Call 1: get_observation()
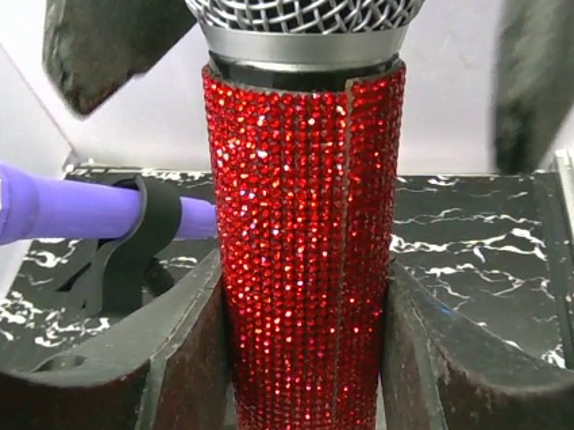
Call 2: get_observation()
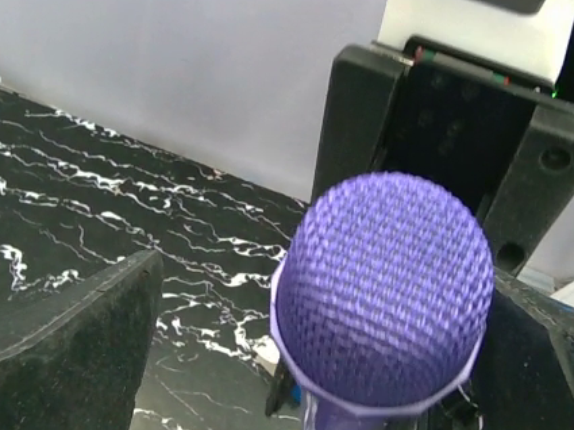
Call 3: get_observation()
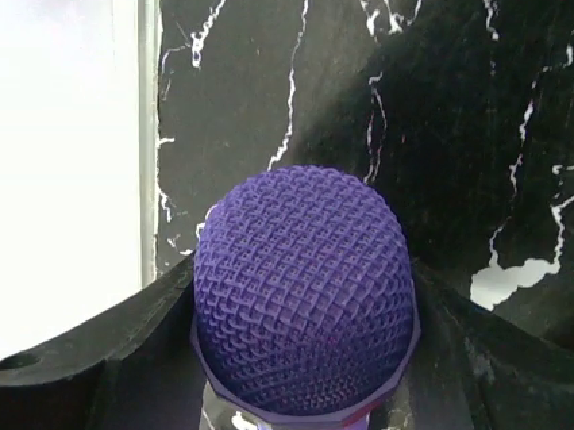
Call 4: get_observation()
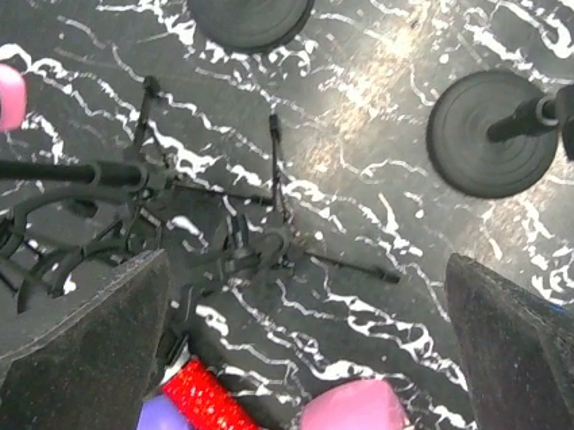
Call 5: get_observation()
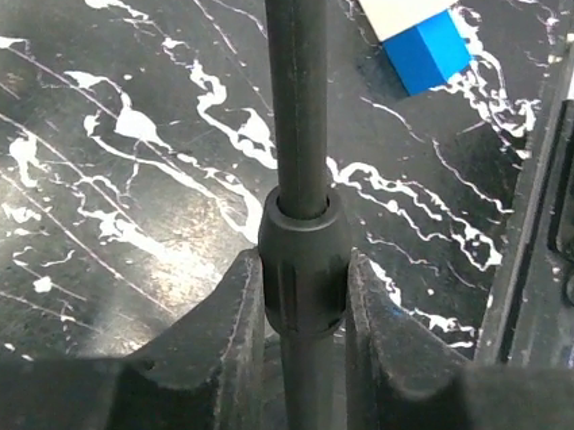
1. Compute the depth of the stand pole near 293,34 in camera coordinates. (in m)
0.10 m
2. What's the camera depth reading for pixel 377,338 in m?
0.08 m
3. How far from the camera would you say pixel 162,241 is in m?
0.25 m
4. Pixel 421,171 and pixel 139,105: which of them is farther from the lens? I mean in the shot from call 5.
pixel 421,171
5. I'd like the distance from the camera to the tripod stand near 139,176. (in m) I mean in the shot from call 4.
0.39 m
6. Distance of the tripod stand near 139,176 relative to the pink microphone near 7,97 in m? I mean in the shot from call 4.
0.23 m
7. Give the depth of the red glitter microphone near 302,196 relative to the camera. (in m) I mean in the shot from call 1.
0.09 m
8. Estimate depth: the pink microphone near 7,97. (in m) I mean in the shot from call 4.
0.16 m
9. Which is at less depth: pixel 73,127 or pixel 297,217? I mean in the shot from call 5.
pixel 297,217
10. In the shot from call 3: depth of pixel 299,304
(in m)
0.10 m
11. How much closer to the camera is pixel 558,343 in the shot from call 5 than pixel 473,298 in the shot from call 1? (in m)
0.24 m
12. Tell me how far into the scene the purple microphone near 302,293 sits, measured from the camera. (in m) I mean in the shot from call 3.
0.10 m
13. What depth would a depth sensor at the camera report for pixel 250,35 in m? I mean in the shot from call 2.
0.69 m
